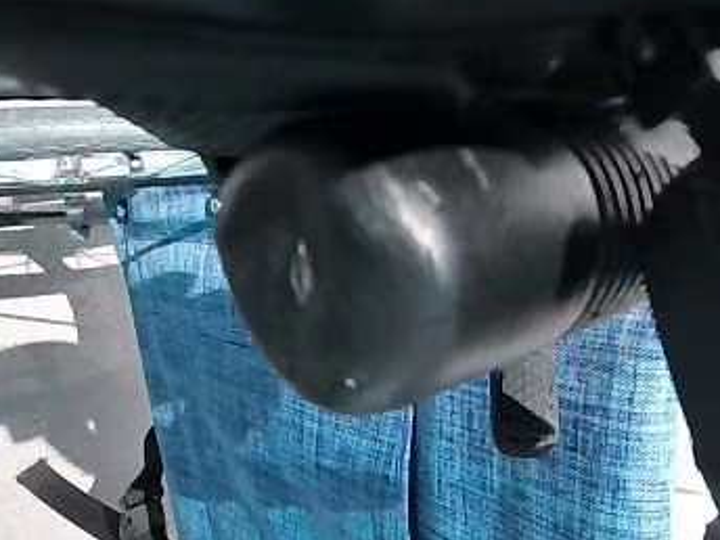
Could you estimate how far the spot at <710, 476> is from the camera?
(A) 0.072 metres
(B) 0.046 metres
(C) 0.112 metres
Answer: (A) 0.072 metres
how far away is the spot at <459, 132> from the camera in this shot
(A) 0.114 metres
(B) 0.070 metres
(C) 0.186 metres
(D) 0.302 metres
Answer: (B) 0.070 metres
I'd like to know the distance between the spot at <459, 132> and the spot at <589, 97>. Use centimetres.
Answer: 1.5 centimetres
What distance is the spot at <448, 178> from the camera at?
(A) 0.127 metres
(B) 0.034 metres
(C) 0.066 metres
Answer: (C) 0.066 metres
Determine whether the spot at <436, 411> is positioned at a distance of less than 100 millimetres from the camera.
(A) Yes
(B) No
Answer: (B) No
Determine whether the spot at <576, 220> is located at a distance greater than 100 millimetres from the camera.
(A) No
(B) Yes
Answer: (A) No
